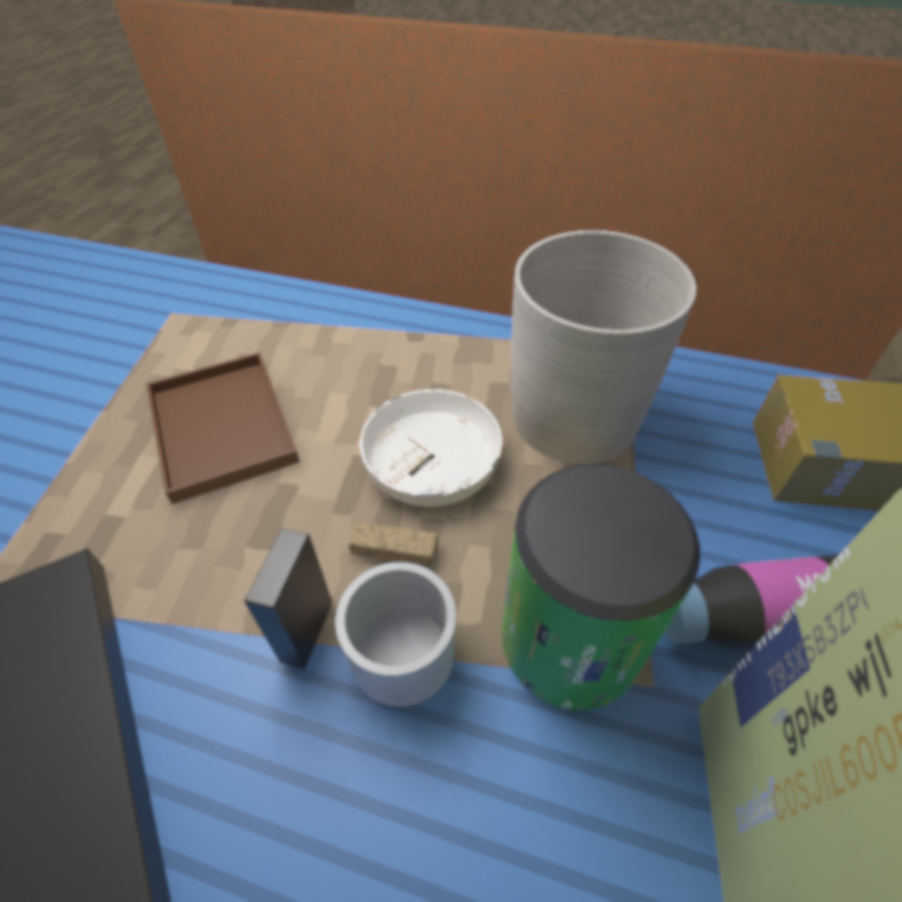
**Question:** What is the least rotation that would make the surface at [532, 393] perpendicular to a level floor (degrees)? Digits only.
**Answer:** 4

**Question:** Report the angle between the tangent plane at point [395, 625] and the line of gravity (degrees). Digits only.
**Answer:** 90

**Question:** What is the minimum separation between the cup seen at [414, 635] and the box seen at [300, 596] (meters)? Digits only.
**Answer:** 0.02

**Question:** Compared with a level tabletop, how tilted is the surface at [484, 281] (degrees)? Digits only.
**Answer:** 90

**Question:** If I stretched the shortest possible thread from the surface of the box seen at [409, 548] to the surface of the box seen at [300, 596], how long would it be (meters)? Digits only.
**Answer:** 0.03

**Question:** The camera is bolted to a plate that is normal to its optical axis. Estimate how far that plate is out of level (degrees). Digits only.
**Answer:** 41

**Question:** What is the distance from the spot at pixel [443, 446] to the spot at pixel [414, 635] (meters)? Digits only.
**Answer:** 0.13

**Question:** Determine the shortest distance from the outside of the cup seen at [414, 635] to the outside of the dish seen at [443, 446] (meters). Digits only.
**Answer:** 0.06

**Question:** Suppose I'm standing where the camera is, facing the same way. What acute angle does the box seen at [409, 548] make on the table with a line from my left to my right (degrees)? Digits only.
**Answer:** 11

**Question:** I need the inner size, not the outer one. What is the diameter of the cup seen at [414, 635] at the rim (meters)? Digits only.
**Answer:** 0.05

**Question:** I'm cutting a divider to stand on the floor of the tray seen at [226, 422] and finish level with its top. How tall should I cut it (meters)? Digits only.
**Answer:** 0.01

